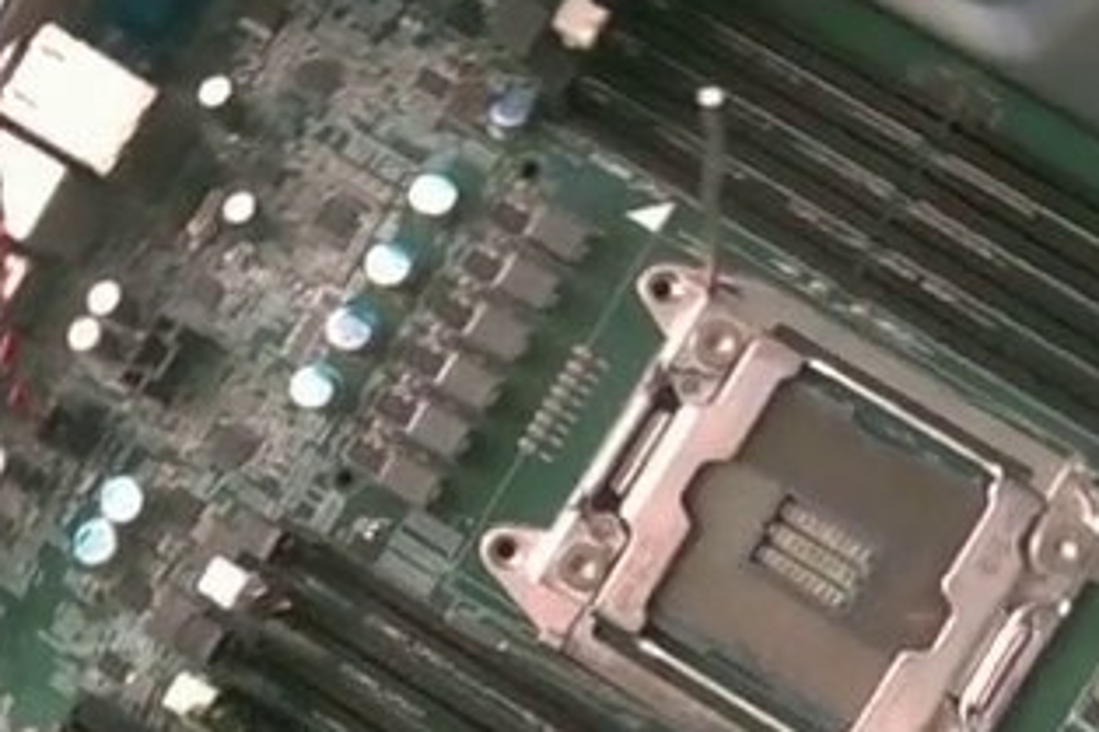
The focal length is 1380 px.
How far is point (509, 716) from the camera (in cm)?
25.1
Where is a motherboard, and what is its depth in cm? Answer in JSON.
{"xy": [614, 408], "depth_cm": 25.3}
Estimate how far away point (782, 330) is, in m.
0.248
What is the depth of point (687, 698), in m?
0.249
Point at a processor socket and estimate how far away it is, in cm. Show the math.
Location: (806, 555)
Edges: (609, 436), (1021, 682)
Size in the image = √((1021 − 609)² + (682 − 436)²) = 480 px
Actual size ≈ 8.4 cm
Depth = focal length × actual size / size in the image = 1380 × 8.4 / 480 = 24.1 cm
